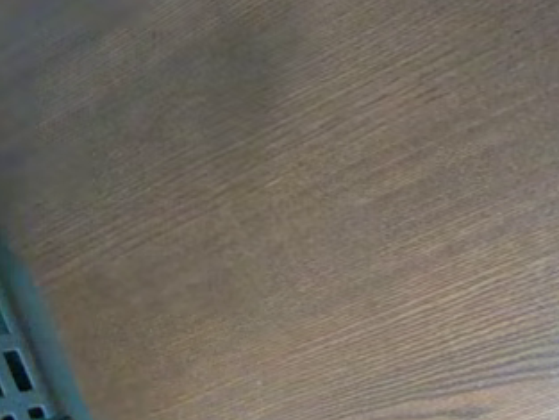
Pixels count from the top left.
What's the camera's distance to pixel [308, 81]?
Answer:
around 0.353 m
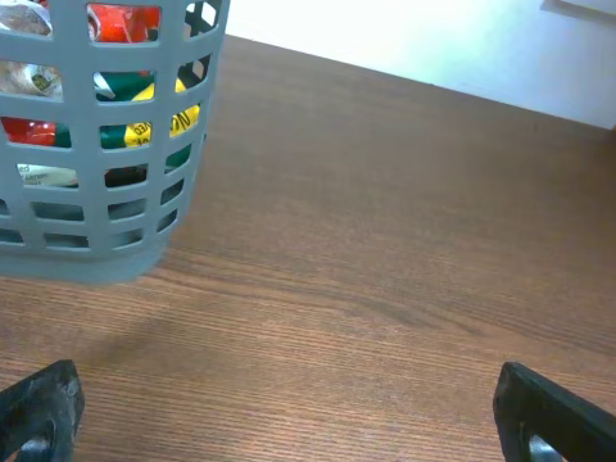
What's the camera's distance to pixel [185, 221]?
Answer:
around 0.304 m
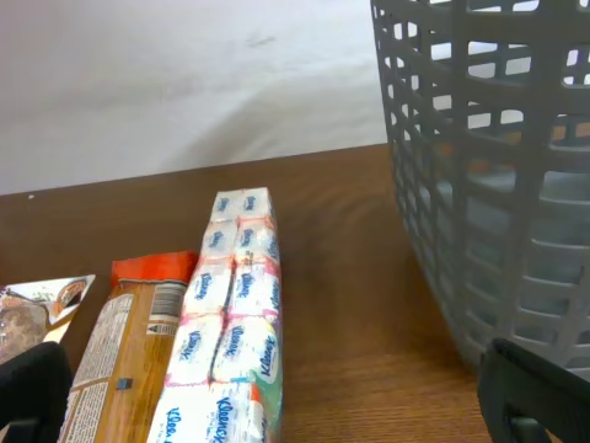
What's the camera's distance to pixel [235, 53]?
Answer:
around 0.554 m
